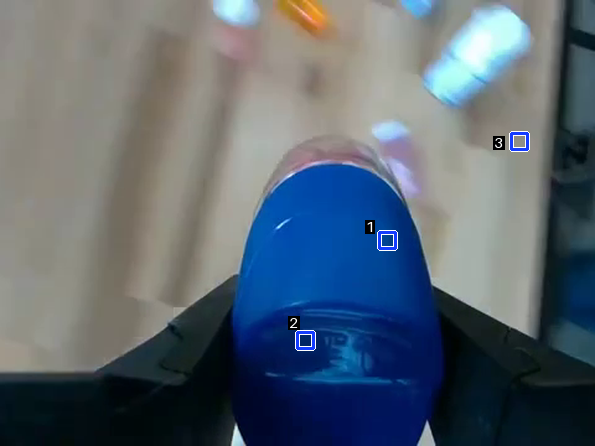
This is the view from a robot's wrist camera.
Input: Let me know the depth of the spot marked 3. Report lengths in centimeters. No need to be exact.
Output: 41cm
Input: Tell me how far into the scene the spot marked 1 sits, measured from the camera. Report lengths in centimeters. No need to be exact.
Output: 8cm
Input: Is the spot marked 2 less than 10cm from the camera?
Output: yes
